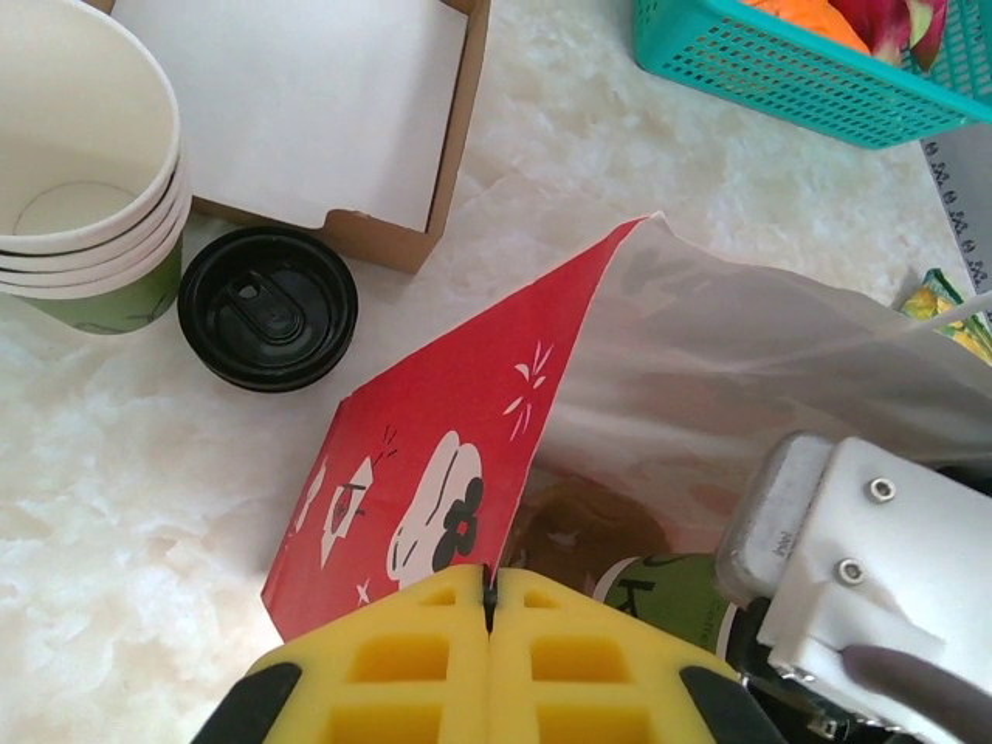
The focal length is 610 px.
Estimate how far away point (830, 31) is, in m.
0.454
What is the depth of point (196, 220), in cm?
34.3
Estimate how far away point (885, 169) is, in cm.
58.7
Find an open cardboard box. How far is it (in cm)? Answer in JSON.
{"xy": [326, 93], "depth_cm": 38.0}
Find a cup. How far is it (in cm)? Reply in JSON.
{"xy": [670, 597], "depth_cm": 23.1}
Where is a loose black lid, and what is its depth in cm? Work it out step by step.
Pixel: (267, 309)
Opposite edges: (177, 309), (357, 309)
Size in the image = 357 - 177 = 180 px
Real size ≈ 9.0 cm
Distance = focal length · real size / size in the image = 610 · 9.0 / 180 = 30.5 cm
